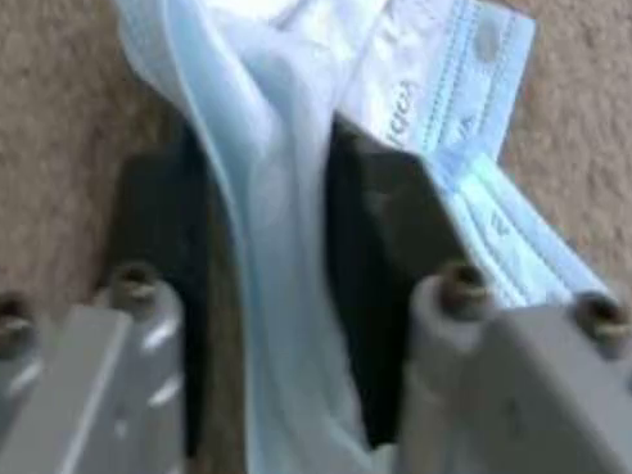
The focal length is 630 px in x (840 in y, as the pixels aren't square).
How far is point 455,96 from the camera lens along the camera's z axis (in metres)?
0.15

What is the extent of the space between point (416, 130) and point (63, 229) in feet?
0.27

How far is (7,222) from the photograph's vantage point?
10.3cm

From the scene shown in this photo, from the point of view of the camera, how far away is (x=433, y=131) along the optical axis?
0.495 ft

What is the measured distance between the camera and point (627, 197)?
0.17 meters

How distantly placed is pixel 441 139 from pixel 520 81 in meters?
0.02

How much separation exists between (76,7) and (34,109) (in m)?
0.02

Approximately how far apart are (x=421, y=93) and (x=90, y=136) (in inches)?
3.04

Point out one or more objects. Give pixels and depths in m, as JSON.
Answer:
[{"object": "pale blue face mask", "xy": [260, 26], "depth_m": 0.115}]

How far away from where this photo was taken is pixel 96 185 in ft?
0.36

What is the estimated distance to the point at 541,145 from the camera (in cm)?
15.9

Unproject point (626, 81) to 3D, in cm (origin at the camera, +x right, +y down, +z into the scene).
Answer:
(7.7, -3.0, 17.1)

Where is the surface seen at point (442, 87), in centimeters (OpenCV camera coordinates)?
(2.9, -2.7, 15.2)

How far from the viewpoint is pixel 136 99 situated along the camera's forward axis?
0.376 ft

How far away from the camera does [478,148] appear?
15.6 centimetres
